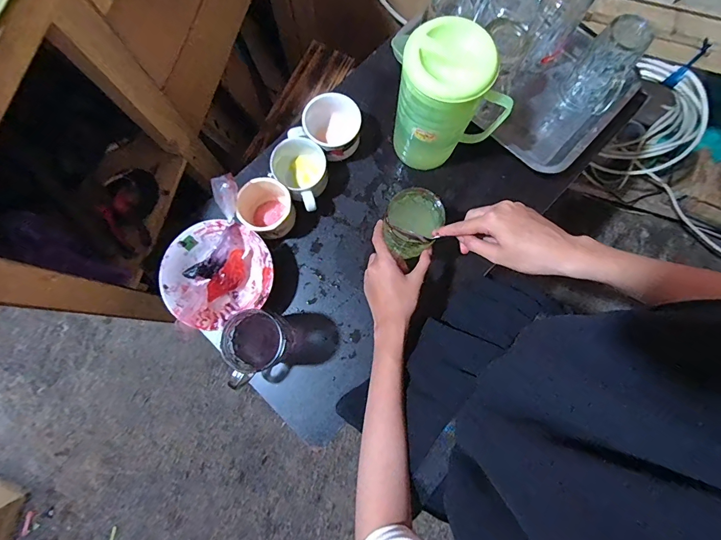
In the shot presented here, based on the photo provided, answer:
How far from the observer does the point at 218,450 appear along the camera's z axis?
1.213 meters

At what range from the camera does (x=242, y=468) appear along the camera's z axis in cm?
120.6

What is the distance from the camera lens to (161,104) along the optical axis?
573 millimetres

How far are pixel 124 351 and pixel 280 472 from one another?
0.648 m

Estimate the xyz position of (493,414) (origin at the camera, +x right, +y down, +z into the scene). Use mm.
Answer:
(95, 104, 277)

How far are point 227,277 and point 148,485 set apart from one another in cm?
105.6

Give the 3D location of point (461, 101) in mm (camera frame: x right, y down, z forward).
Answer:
(116, -195, 440)

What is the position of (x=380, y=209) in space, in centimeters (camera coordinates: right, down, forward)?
(3.1, -9.7, 61.1)

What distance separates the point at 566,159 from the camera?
583mm

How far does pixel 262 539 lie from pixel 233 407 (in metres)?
0.394

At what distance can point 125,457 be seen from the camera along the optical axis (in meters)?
1.220

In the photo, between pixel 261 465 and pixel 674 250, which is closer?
pixel 261 465

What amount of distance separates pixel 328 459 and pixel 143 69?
1138 mm

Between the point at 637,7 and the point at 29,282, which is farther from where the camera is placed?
the point at 637,7

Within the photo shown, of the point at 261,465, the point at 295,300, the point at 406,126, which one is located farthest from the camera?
the point at 261,465

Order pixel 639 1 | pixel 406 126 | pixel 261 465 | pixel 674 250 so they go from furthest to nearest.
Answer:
1. pixel 674 250
2. pixel 261 465
3. pixel 639 1
4. pixel 406 126

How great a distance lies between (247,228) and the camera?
542 millimetres

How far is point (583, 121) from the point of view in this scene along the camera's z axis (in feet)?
2.074

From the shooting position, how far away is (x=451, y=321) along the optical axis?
0.497m

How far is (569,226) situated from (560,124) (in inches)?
31.35

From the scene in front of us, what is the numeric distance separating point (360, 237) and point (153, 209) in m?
0.347

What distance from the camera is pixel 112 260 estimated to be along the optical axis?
61.5 cm
